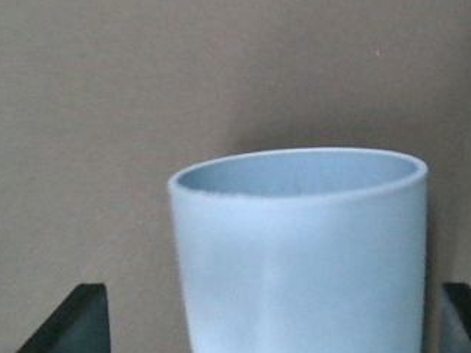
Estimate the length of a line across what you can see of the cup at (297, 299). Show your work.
True size ≈ 8.2 cm
Edges: (184, 299), (423, 299)
Size in the image = 423 − 184 = 239 px
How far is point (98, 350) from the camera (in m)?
0.144
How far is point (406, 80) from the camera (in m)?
0.219
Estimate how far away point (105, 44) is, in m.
0.221
